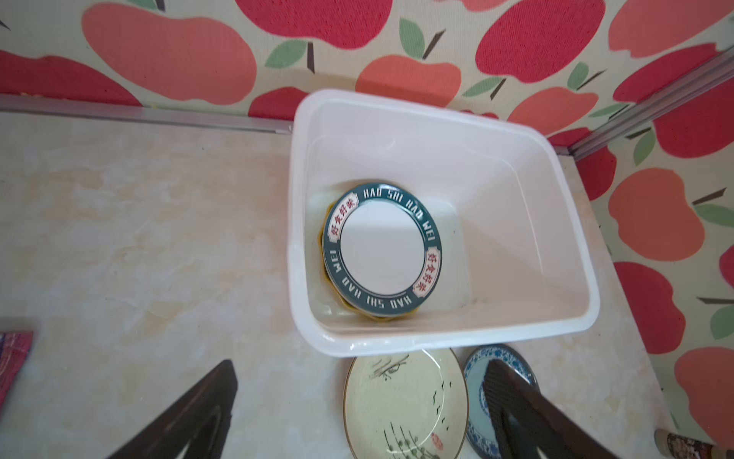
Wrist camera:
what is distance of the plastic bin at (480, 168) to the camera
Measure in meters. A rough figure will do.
roughly 0.39 metres
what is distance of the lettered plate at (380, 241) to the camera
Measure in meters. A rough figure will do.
roughly 0.42 metres
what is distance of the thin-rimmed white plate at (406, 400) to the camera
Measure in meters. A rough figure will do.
roughly 0.35 metres
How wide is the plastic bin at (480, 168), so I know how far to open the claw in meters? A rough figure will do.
roughly 0.23 metres
